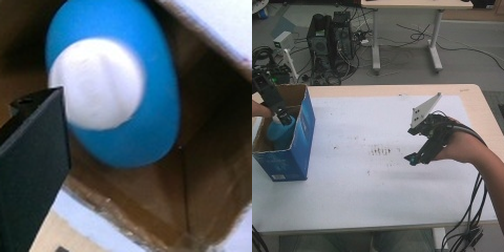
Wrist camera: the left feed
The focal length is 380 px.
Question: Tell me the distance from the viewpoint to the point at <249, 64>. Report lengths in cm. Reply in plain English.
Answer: The point at <249, 64> sits 31.6 cm from the camera.

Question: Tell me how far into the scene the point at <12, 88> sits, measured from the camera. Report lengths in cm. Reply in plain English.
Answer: From the lens, the point at <12, 88> is about 21.9 cm away.

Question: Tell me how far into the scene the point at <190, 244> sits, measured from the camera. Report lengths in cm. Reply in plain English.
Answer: The point at <190, 244> sits 20.5 cm from the camera.

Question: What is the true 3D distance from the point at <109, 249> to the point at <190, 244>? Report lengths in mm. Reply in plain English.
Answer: Taking depth into account, the point at <109, 249> and the point at <190, 244> are 213 mm apart.

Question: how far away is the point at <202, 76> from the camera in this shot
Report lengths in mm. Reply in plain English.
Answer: In camera coordinates, the point at <202, 76> has a depth of 323 mm.

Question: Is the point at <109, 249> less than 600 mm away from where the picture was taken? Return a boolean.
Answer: True

